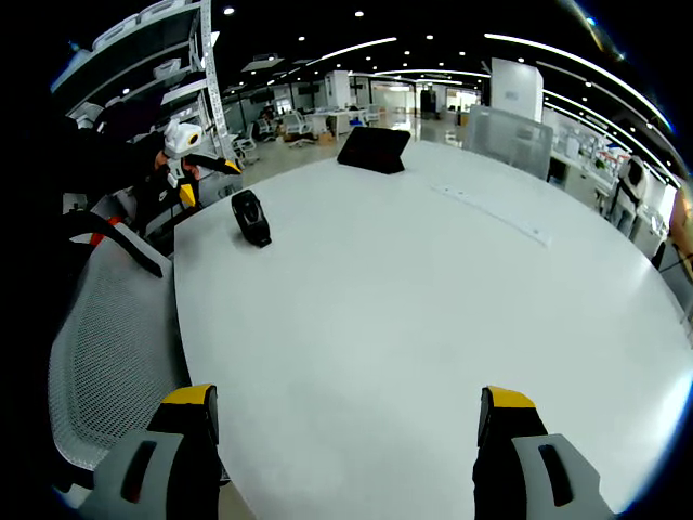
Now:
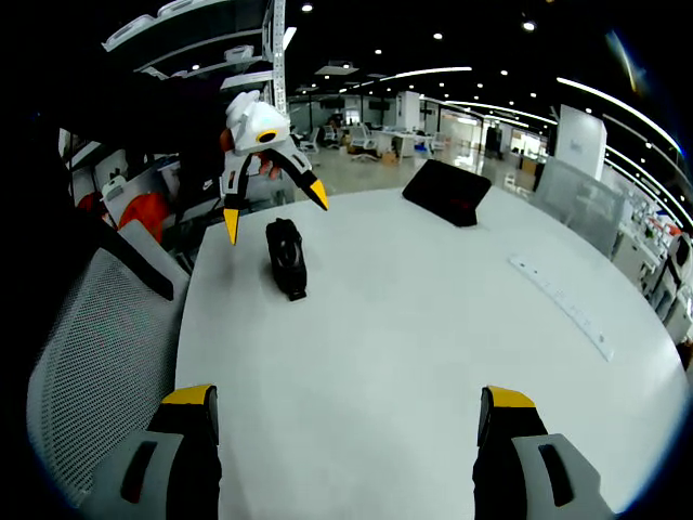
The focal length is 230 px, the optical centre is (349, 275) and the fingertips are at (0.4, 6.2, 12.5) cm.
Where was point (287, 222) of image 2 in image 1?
[246, 192]
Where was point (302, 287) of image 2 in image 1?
[267, 236]
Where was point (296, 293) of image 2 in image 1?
[263, 240]
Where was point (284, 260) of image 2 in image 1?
[250, 217]
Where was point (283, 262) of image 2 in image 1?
[249, 219]
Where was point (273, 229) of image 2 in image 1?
[236, 197]
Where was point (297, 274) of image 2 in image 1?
[261, 228]
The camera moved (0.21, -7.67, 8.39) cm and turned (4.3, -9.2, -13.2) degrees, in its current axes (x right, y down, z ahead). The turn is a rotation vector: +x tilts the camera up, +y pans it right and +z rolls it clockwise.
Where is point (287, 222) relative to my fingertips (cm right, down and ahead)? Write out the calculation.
In image 1: (246, 192)
Lens distortion: too large to triangulate
Depth by eye ≈ 32.3 cm
Right of the camera ≈ -9.1 cm
Down from the camera ≈ -7.8 cm
Offset = (right, down, depth) - fingertips = (-9.1, -7.8, 32.3) - (0.4, 6.2, 12.5) = (-9.5, -14.0, 19.8) cm
If I closed now, would that point be between the fingertips? no
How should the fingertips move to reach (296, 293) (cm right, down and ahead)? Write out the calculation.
In image 1: (263, 240)
Lens distortion: small
Without the rotation = (263, 240) rotated by (-4.3, 9.2, 13.2) degrees = (311, 245)
Disparity in y = 245 - 293 = -48 px
Pixels from centre = 245 - 275 = -30 px
Depth = (focal length * move down - pixels from centre * move ahead) / disparity = (230 * (-7.67) - (-30) * 8.39) / (-48) = (-1764.1 - (-251.7)) / (-48) = -1512.4 / (-48) = 31.5 cm
Right of the camera ≈ -7.5 cm
Down from the camera ≈ 2.5 cm
Offset = (right, down, depth) - fingertips = (-7.5, 2.5, 31.5) - (0.4, 6.2, 12.5) = (-7.9, -3.7, 19.0) cm
If I closed now, would that point be between the fingertips? no
